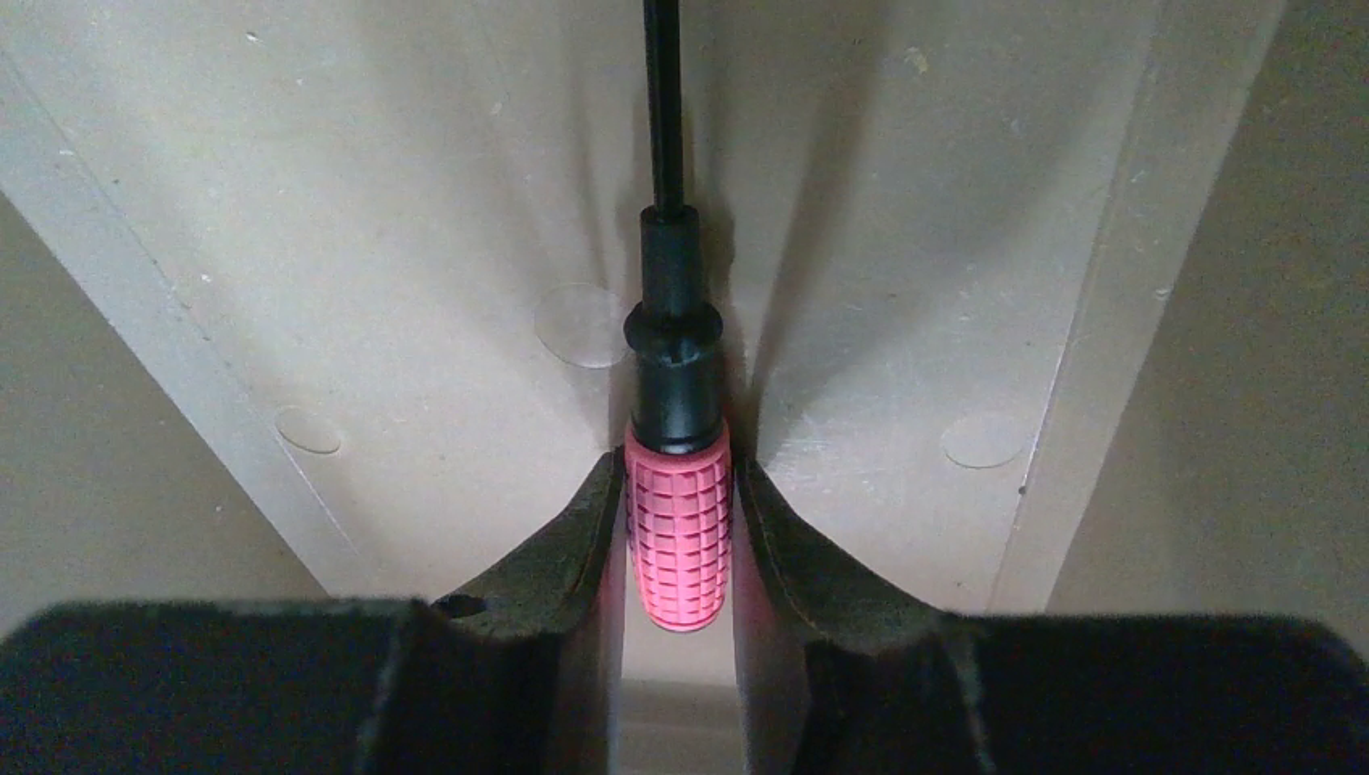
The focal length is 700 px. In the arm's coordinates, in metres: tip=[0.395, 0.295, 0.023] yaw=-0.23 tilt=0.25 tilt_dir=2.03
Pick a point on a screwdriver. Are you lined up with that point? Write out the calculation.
Screwdriver: pixel (677, 420)
Spot straight below the gripper: (682, 466)
Gap right in the picture ≈ 0.002 m
Gap up in the picture ≈ 0.027 m
Picture right, in the arm's axes = (cos(yaw), sin(yaw)) = (cos(-0.23), sin(-0.23)) = (0.974, -0.228)
Picture up, in the arm's axes = (-sin(yaw), cos(yaw)) = (0.228, 0.974)
Move = gap right × picture right + gap up × picture up = 0.002 × (0.974, -0.228) + 0.027 × (0.228, 0.974) = (0.008, 0.026) m
Goal = tip + move = (0.395, 0.295) + (0.008, 0.026) = (0.403, 0.321) m
Distance to move = √(0.008² + 0.026²) = 0.027 m
Lined up (within 0.02 m)? 0.027 ≥ 0.02, so no
